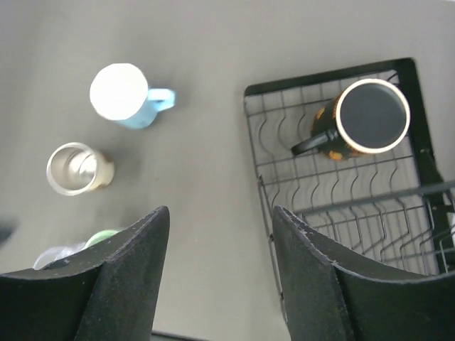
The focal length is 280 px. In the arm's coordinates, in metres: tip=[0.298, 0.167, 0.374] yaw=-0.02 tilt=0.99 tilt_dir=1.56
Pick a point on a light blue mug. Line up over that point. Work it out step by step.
Light blue mug: at (122, 99)
Where the gripper would land: (225, 206)
Error right in the image ~ -0.150 m
Error up in the image ~ 0.155 m
Image right, in the arm's axes = (cos(yaw), sin(yaw)) = (cos(-0.02), sin(-0.02)) = (1.000, -0.020)
Image up, in the arm's axes = (-sin(yaw), cos(yaw)) = (0.020, 1.000)
Move = error right * image right + error up * image up = -0.150 * (1.000, -0.020) + 0.155 * (0.020, 1.000) = (-0.147, 0.158) m
Goal = tip + move = (0.298, 0.167) + (-0.147, 0.158) = (0.151, 0.325) m
Distance to move = sqrt((-0.147)**2 + 0.158**2) = 0.216 m
Lined up already (within 0.02 m)? 0.216 >= 0.02, so no
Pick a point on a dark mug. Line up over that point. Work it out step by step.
Dark mug: at (365, 121)
Where the gripper would land: (225, 206)
Error right in the image ~ 0.193 m
Error up in the image ~ 0.116 m
Image right, in the arm's axes = (cos(yaw), sin(yaw)) = (cos(-0.02), sin(-0.02)) = (1.000, -0.020)
Image up, in the arm's axes = (-sin(yaw), cos(yaw)) = (0.020, 1.000)
Move = error right * image right + error up * image up = 0.193 * (1.000, -0.020) + 0.116 * (0.020, 1.000) = (0.195, 0.112) m
Goal = tip + move = (0.298, 0.167) + (0.195, 0.112) = (0.493, 0.279) m
Distance to move = sqrt(0.195**2 + 0.112**2) = 0.225 m
Lined up already (within 0.02 m)? 0.225 >= 0.02, so no
